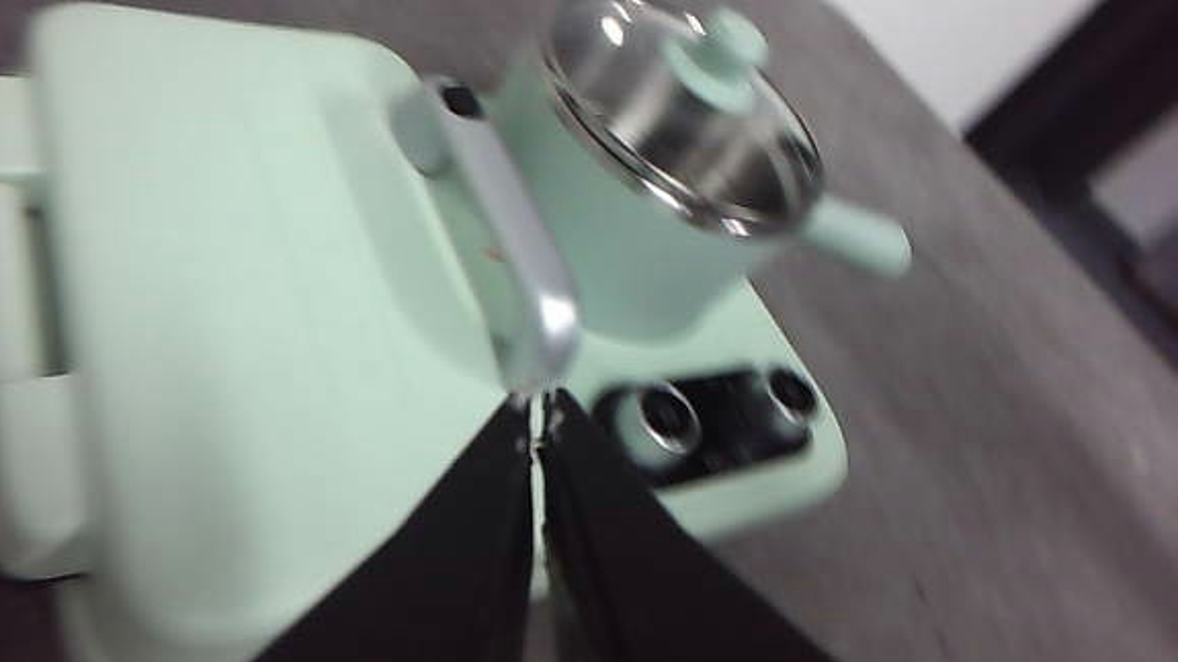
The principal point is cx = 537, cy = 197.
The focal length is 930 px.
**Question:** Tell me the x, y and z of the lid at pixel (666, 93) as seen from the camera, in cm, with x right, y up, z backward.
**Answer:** [5.7, 4.6, -41.1]

